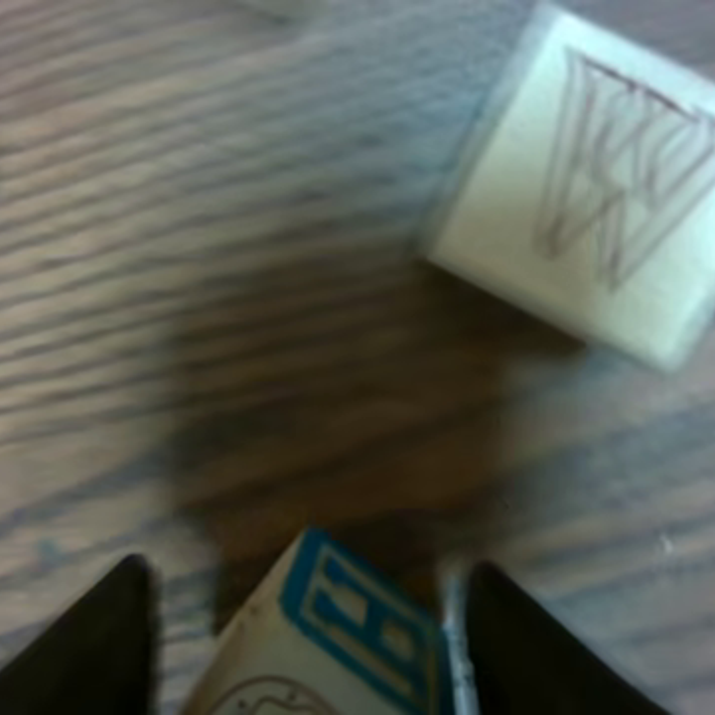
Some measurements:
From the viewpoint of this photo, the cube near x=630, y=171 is 6.7 centimeters away.
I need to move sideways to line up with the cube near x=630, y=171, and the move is 3.2 centimeters right.
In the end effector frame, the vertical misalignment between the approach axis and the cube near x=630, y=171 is 6.1 centimeters up.
